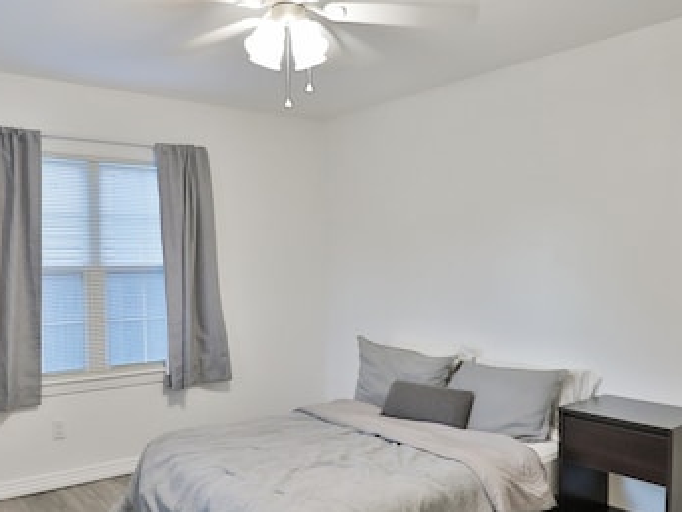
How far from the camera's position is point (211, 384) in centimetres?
438

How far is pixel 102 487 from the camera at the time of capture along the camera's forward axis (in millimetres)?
3707

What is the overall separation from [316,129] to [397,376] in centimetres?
212

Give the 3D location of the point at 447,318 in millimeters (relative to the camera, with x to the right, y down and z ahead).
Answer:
(655, 398, 4186)

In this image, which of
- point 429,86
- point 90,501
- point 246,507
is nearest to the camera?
point 246,507

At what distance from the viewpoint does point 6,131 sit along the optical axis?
3444mm

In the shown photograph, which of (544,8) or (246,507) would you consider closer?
(246,507)

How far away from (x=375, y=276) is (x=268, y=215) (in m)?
0.91

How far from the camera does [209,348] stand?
4.30 meters

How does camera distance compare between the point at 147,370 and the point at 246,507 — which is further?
the point at 147,370

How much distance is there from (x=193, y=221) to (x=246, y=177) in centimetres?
62

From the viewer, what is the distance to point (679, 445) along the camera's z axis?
9.26 feet

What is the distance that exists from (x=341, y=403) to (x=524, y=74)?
217 cm

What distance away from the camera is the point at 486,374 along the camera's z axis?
3.57 m

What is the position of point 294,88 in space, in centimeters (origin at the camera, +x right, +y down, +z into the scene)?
(-31, -108, 410)

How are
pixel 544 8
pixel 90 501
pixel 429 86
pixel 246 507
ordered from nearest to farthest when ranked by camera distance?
pixel 246 507, pixel 544 8, pixel 90 501, pixel 429 86

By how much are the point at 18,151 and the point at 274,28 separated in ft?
6.45

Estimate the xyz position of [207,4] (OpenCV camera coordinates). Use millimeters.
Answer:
(-575, -1068, 2664)

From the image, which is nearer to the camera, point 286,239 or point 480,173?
point 480,173

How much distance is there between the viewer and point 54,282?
12.2 ft

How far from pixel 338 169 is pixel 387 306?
1.15 metres

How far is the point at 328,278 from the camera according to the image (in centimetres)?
508

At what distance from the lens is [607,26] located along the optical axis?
10.6ft
